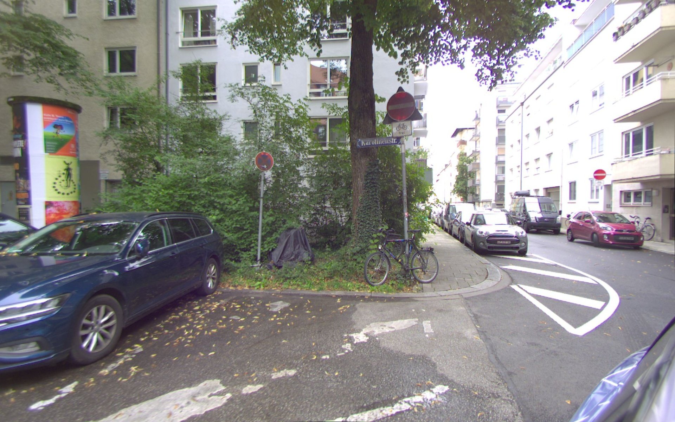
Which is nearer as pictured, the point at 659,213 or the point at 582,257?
the point at 582,257

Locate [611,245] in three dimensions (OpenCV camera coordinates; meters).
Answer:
(11.28, 1.51, 14.14)

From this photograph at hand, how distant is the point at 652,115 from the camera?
53.4ft

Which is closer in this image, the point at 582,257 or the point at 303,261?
the point at 303,261

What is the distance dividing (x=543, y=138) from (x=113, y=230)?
35044mm

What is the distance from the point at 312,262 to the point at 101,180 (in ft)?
49.8

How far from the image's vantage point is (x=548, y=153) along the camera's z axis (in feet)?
100

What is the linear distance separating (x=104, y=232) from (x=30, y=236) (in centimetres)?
97

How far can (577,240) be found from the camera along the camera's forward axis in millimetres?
16410

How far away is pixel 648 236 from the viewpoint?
16214mm

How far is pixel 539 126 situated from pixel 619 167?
59.5 ft

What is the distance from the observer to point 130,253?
13.7ft

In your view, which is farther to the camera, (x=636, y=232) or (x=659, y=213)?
(x=659, y=213)

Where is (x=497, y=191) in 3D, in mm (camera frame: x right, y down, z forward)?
(24743, -2247, 52560)

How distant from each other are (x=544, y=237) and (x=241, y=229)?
15853mm

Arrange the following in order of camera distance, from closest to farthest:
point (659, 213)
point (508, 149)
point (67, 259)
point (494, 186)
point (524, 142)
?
point (67, 259), point (659, 213), point (524, 142), point (508, 149), point (494, 186)

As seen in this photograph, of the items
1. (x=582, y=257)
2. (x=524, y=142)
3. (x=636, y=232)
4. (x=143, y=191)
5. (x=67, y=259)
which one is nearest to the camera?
(x=67, y=259)

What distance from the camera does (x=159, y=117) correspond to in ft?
31.1

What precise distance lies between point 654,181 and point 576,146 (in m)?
9.68

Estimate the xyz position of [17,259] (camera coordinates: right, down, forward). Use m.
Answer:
(-3.20, 0.51, 3.53)

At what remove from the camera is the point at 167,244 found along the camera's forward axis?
4872 mm

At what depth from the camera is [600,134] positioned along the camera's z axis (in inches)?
851

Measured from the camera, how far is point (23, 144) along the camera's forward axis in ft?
28.5
